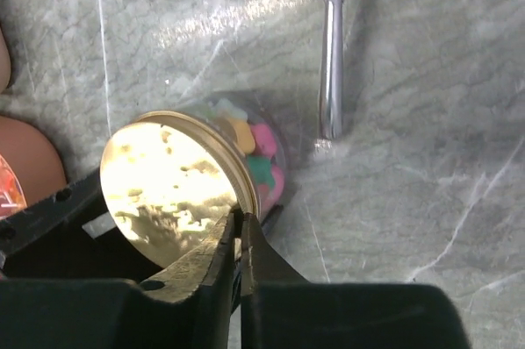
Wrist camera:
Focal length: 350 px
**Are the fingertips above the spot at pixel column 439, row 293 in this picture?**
yep

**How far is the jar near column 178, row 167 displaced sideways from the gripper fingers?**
26 mm left

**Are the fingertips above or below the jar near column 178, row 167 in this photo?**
below

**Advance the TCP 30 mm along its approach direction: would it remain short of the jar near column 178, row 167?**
nope

